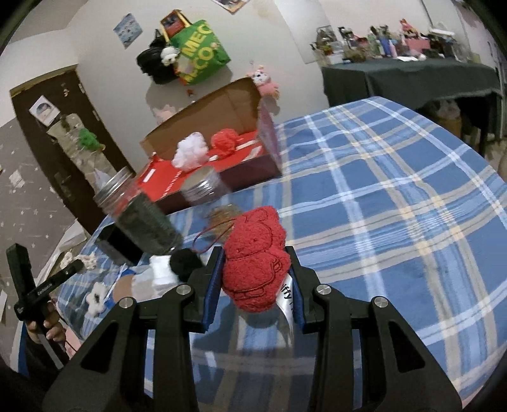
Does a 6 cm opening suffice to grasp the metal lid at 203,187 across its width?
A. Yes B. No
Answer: A
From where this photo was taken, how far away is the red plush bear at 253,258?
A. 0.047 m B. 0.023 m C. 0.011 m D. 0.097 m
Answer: D
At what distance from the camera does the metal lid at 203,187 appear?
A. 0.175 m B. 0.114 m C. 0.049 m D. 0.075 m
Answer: A
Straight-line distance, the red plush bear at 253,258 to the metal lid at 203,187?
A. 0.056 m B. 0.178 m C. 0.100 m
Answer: C
